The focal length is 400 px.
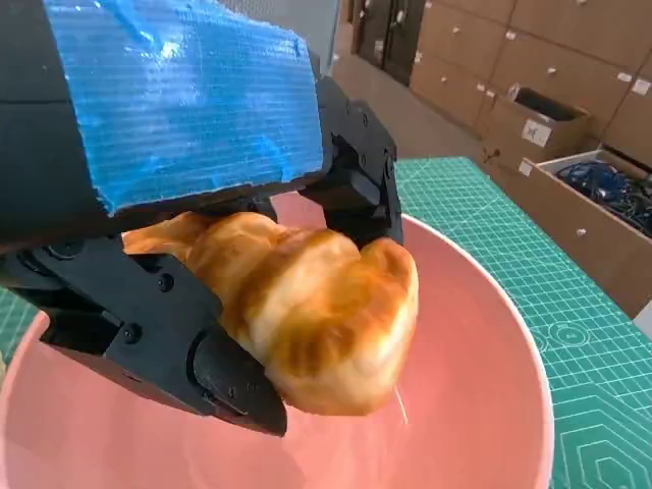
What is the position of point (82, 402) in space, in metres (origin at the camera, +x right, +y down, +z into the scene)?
(-0.093, 0.059, 0.151)

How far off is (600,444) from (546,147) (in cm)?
159.1

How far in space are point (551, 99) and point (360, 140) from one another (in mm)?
1887

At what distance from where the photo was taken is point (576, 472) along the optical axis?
0.215m

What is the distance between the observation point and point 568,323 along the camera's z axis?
300mm

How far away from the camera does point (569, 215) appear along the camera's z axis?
1.331 m

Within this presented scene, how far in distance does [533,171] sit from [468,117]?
2.615ft

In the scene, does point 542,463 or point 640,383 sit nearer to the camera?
point 542,463

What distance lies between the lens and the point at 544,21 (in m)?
1.655

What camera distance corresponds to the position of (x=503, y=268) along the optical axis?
0.344 m

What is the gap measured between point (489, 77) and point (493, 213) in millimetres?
1851

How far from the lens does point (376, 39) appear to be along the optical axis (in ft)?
9.006

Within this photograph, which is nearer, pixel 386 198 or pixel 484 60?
pixel 386 198

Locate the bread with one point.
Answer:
(315, 305)

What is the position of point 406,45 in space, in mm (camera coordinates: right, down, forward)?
(515, -1264, 2485)

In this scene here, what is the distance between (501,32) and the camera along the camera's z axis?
1.844 m

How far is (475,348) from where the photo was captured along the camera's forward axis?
195 millimetres

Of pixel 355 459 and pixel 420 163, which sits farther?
pixel 420 163
